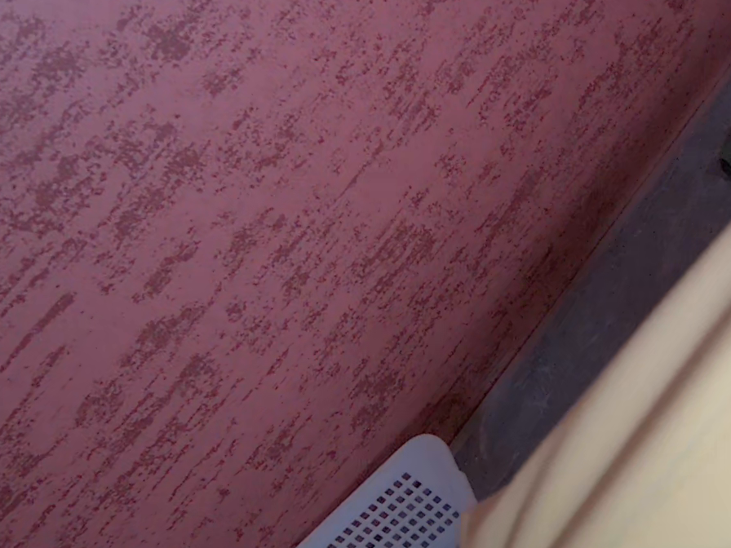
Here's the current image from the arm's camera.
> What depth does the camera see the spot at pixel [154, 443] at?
Approximately 50.7 cm.
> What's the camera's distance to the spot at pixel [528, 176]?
It's about 54.6 cm away.
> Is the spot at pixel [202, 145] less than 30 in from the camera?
Yep.
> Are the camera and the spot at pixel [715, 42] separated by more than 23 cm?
Yep.
